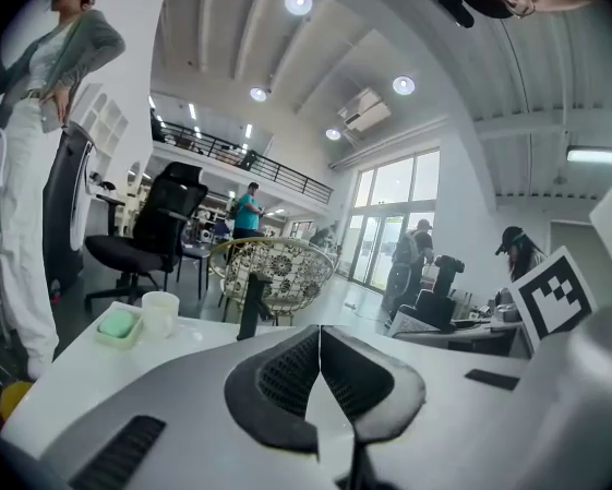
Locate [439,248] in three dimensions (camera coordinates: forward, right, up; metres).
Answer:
(2.763, 2.714, -0.064)

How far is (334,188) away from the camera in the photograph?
21.063 ft

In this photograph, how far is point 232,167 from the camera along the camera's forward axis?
4.881m

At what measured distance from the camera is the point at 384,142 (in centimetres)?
421.9

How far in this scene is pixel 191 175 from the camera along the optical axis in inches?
43.30

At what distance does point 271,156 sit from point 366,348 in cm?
619.5

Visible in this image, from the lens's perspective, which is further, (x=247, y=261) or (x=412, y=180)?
(x=412, y=180)

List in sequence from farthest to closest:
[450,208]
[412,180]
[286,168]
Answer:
1. [286,168]
2. [412,180]
3. [450,208]

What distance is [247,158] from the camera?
16.686ft

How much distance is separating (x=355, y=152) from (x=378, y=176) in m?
1.227

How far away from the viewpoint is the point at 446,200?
9.075ft

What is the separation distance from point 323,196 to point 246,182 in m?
2.949

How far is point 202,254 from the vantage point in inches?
56.22

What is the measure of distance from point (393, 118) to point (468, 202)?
3286mm

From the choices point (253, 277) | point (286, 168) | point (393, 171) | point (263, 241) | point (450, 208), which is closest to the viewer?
point (253, 277)

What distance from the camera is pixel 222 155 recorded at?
4765mm

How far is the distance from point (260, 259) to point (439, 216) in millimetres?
3882

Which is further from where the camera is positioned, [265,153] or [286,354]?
[265,153]

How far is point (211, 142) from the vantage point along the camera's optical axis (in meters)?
4.526

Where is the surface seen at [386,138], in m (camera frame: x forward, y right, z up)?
(4.092, 2.374, 3.249)

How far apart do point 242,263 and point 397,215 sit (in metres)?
4.693

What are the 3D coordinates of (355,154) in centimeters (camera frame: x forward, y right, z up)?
(525.2, 170.2, 324.1)

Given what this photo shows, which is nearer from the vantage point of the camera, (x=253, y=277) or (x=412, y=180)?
(x=253, y=277)
